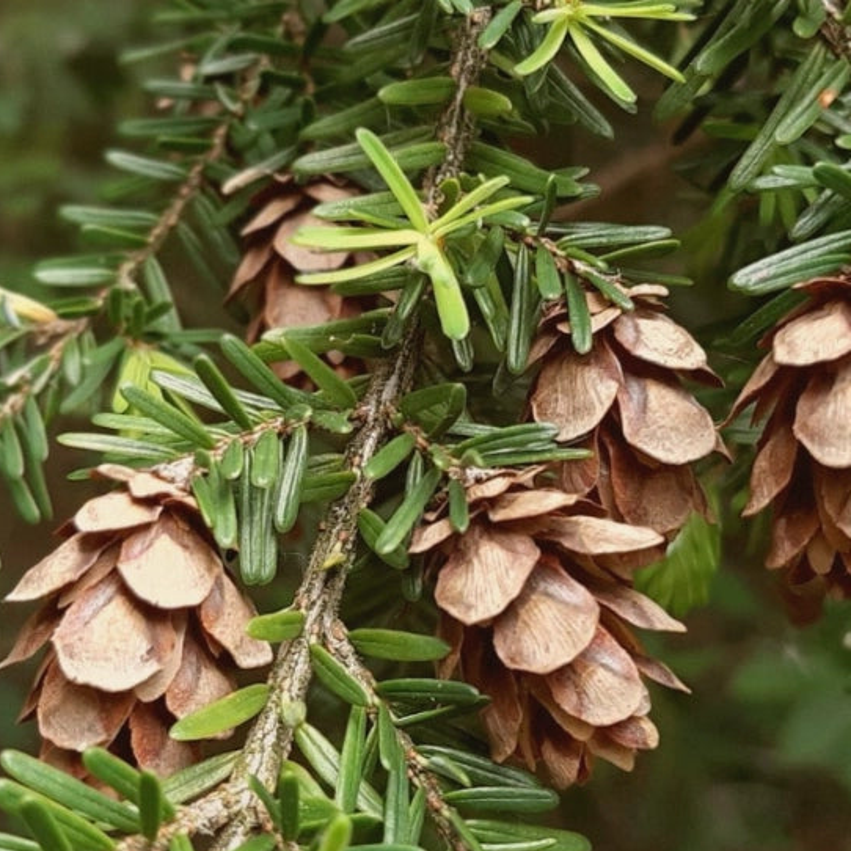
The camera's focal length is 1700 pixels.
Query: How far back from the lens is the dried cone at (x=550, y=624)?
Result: About 10.4cm
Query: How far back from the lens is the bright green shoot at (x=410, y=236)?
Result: About 10.9cm
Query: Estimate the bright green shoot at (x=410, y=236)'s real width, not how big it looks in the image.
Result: About 1.5cm
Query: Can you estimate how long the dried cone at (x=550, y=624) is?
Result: About 2.0cm
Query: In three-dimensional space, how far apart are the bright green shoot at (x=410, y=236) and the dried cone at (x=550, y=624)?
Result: About 2.6cm
